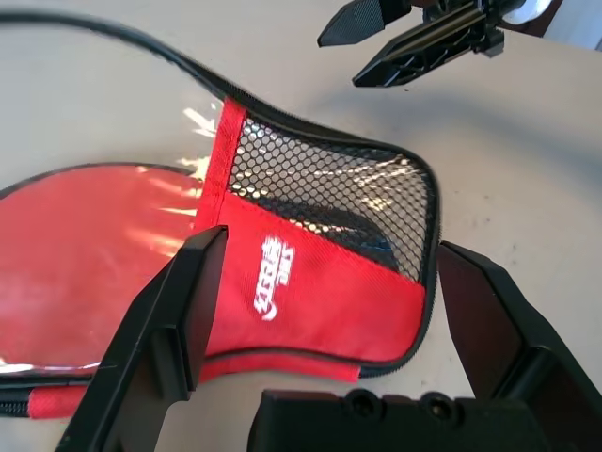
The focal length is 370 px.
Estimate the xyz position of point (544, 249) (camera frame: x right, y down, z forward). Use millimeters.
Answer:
(180, 15, 273)

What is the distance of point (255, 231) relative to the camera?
0.22 metres

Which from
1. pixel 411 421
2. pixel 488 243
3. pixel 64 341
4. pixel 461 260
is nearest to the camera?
pixel 411 421

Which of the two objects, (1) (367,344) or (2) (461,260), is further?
(1) (367,344)

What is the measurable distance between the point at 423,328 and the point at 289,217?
0.10 metres

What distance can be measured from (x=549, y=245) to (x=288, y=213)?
19.8 centimetres

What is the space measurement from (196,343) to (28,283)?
17.1 centimetres

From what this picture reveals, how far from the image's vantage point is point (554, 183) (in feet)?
1.05

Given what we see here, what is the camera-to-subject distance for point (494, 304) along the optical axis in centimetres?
9.0

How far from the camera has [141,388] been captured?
0.231ft

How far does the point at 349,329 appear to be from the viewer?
0.20m

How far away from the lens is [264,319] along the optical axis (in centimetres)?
19.0

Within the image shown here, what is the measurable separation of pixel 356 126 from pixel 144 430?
0.33 meters

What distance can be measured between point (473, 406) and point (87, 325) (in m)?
0.20

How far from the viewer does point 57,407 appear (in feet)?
0.55

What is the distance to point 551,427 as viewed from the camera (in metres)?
0.07

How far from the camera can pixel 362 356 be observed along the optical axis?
191mm

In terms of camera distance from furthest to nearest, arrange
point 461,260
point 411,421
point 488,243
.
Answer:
point 488,243
point 461,260
point 411,421

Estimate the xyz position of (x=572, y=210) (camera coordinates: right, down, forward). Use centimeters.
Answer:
(22.1, -1.5, 30.0)

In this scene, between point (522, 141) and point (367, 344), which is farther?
point (522, 141)

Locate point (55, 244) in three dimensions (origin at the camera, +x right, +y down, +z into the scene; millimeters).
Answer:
(-148, 9, 222)

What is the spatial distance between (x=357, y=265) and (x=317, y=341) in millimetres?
50

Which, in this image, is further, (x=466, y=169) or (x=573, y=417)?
(x=466, y=169)
